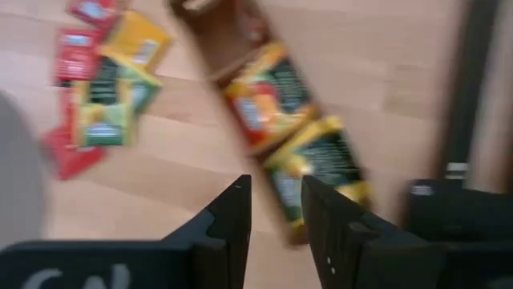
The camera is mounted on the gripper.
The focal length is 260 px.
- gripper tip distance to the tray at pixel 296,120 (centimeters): 11
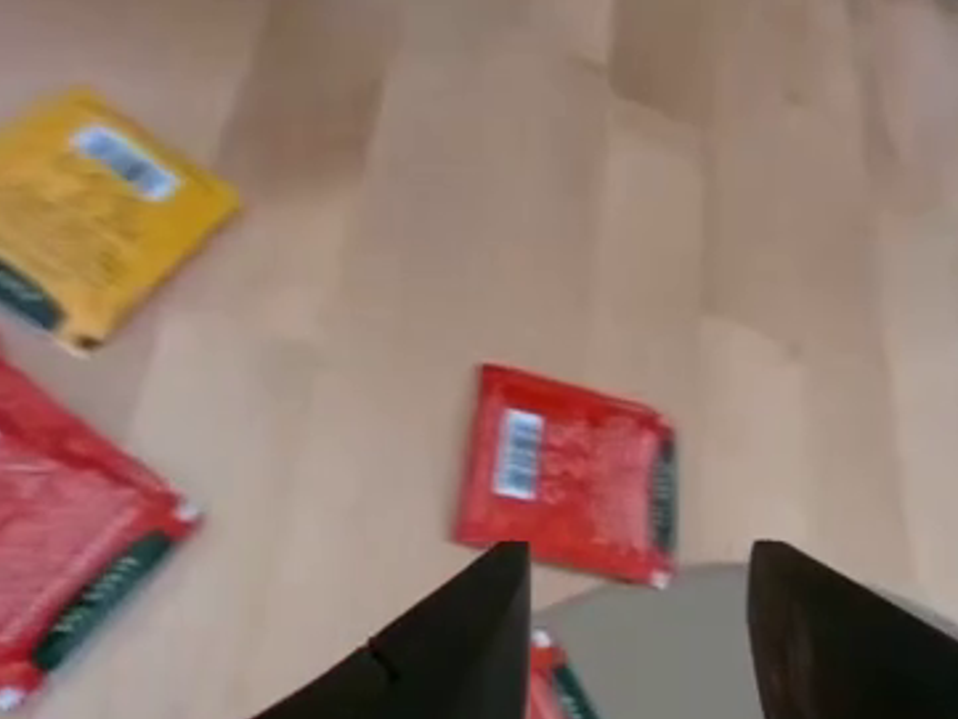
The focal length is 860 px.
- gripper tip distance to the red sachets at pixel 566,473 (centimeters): 18
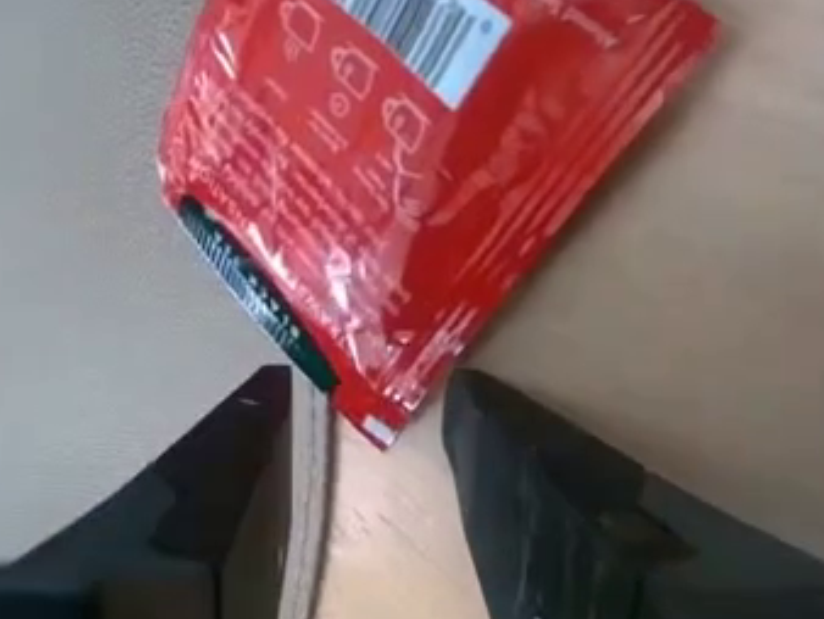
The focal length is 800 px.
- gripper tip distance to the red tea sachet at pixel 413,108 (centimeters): 4
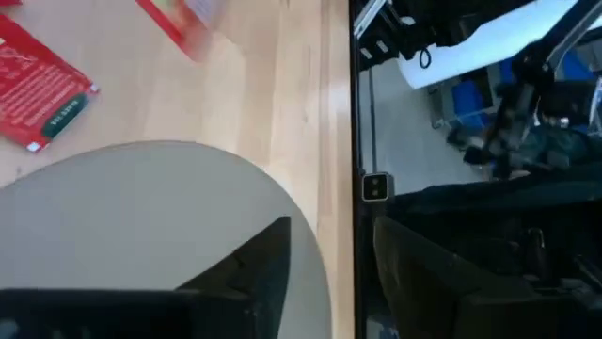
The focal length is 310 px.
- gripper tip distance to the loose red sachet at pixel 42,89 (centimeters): 21
